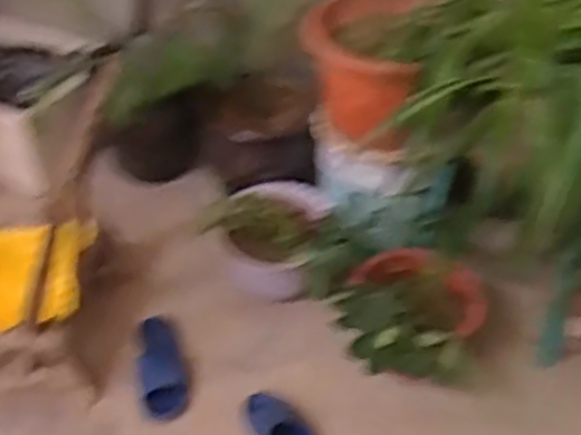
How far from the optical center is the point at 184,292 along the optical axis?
71.98 inches

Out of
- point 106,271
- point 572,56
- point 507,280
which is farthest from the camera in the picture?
point 106,271

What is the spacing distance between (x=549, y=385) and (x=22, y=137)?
1302 mm

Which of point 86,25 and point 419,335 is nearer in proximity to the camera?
point 419,335

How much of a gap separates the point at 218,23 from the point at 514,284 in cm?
95.3

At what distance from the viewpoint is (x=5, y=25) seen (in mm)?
2082

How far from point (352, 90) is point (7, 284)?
813mm

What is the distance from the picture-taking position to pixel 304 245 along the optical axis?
1757mm

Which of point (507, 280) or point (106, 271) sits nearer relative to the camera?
point (507, 280)

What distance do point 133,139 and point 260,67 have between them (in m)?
0.329

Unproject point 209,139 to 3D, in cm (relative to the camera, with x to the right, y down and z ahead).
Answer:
(-18.8, -18.0, 187.9)

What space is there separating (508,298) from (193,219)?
0.778 m

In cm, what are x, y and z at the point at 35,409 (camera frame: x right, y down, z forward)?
(-48.8, 36.9, 154.4)

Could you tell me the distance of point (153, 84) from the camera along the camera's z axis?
5.639 ft

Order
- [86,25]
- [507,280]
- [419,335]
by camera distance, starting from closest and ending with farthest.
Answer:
[419,335]
[507,280]
[86,25]

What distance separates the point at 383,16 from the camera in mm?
1604

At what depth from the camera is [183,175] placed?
1929 millimetres

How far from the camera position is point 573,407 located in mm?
1674

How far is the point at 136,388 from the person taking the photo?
157.0cm

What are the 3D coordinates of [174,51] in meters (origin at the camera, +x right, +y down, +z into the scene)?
(-0.246, -0.353, 1.725)

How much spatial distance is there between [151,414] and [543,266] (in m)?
0.808

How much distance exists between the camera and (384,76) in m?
1.660

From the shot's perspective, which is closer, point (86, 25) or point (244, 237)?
point (244, 237)
